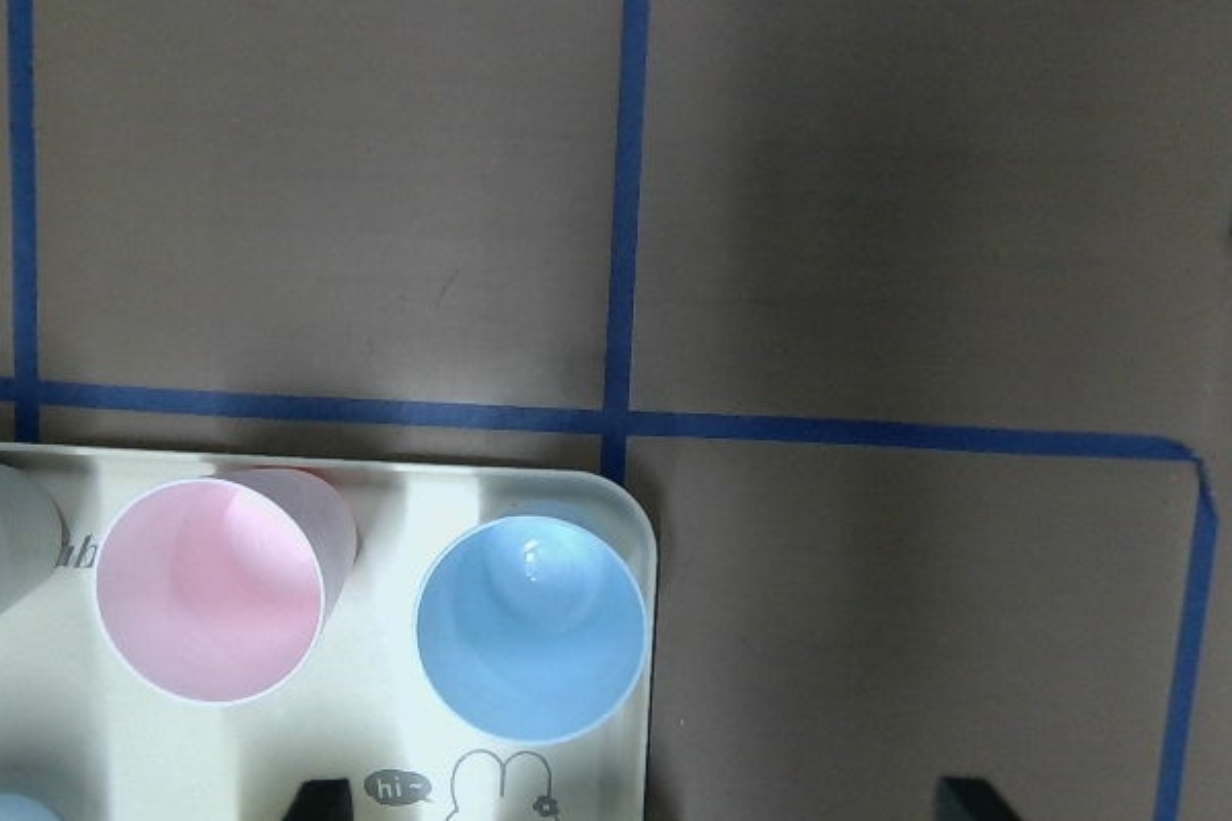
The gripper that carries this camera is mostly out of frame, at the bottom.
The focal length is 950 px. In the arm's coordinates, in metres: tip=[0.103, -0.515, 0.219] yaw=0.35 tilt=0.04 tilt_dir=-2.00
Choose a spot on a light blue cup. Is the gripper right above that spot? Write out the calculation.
Light blue cup: at (529, 605)
Spot straight below the gripper: (626, 528)
Gap right in the picture ≈ -0.038 m
Gap up in the picture ≈ -0.031 m
Picture right, in the arm's axes = (cos(yaw), sin(yaw)) = (cos(0.35), sin(0.35)) = (0.939, 0.343)
Picture up, in the arm's axes = (-sin(yaw), cos(yaw)) = (-0.343, 0.939)
Move = gap right * picture right + gap up * picture up = -0.038 * (0.939, 0.343) + (-0.031) * (-0.343, 0.939) = (-0.025, -0.042) m
Target = tip + move = (0.103, -0.515) + (-0.025, -0.042) = (0.078, -0.557) m
Length of the move = sqrt((-0.025)^2 + (-0.042)^2) = 0.049 m
Lined up (within 0.02 m)? 0.049 >= 0.02, so no
